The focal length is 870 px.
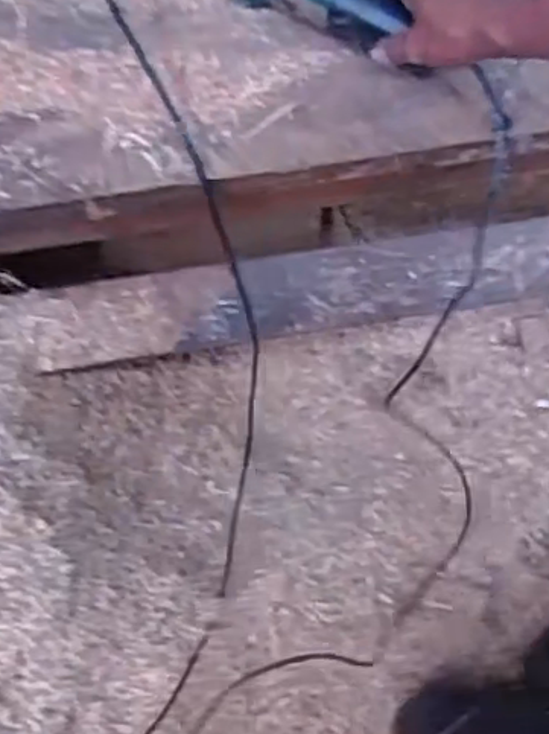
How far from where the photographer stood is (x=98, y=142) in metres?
0.81

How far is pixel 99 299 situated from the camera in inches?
45.89

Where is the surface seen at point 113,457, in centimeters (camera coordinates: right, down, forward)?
(-22.7, 12.8, 124.9)

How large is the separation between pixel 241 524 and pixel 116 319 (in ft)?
1.40

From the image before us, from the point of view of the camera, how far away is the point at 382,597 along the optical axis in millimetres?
1412

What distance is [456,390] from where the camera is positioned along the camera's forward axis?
58.70 inches

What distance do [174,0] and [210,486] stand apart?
2.501ft

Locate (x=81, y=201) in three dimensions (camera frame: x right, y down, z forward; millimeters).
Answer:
(-175, -151, 802)

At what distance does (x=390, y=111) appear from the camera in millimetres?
814

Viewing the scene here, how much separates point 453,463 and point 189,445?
0.45m

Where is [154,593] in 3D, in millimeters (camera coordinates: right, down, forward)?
(-168, 318, 1244)

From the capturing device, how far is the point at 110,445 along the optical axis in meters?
1.25

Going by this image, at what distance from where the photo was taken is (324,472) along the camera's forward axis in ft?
4.88

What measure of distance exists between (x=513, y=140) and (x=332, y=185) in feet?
0.58

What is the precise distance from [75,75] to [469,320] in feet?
2.84

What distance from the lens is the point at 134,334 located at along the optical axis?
3.754 ft

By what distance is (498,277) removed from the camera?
3.921 ft
